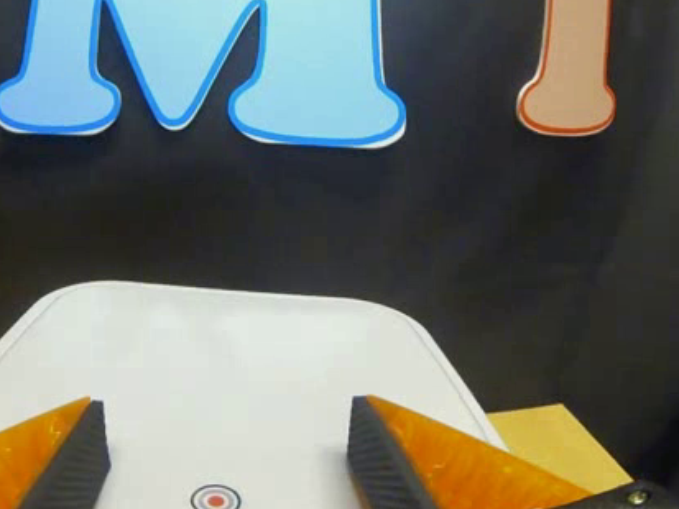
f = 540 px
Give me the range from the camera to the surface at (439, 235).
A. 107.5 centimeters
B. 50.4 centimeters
B
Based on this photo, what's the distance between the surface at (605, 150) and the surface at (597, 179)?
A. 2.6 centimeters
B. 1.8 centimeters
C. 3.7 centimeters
C
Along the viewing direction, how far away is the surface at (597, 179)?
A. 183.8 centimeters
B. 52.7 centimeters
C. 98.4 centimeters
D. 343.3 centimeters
B
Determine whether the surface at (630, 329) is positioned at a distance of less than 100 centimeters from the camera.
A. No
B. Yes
B
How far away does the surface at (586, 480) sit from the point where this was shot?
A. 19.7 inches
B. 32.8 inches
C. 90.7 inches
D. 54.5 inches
A
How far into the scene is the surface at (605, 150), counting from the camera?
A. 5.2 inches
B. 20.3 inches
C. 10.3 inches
B
